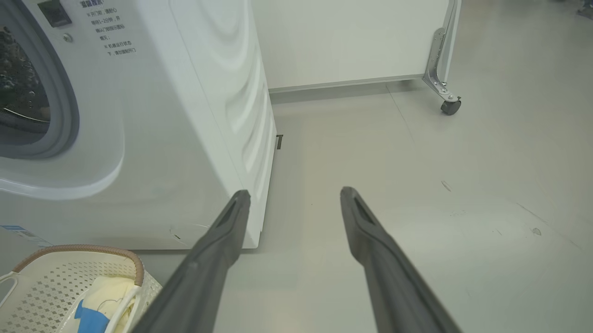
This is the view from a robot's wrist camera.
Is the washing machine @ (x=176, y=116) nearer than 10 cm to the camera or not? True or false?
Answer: False
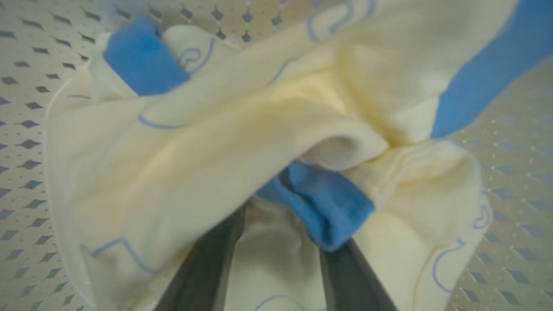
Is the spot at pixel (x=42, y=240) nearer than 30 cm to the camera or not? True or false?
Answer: True
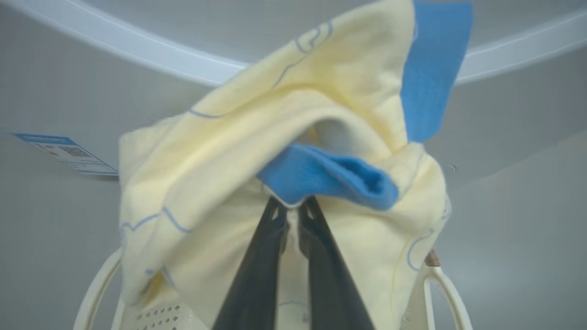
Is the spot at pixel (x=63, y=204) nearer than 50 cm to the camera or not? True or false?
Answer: True
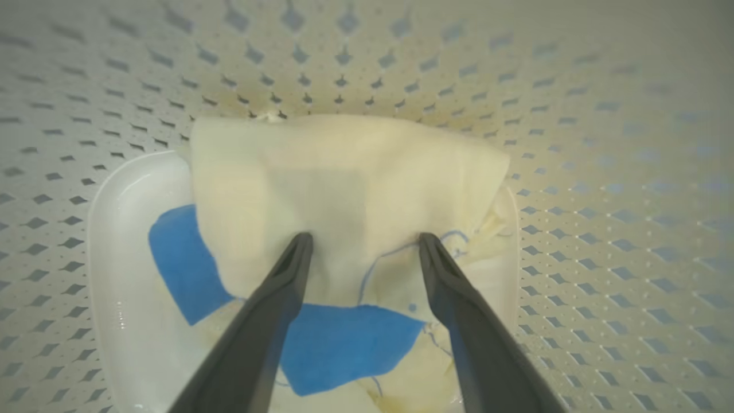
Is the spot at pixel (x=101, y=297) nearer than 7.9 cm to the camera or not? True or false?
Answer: False
